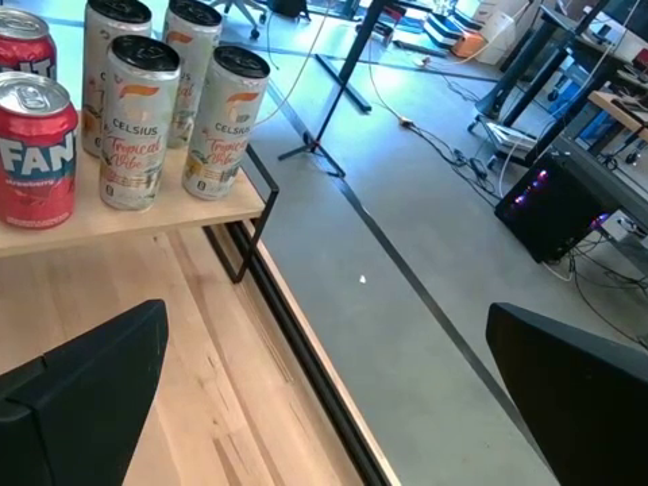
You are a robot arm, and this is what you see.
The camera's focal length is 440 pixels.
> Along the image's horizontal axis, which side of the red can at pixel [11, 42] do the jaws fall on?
Right
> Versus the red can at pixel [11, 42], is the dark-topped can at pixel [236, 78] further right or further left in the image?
Right
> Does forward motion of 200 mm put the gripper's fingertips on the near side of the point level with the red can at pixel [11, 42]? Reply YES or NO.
YES
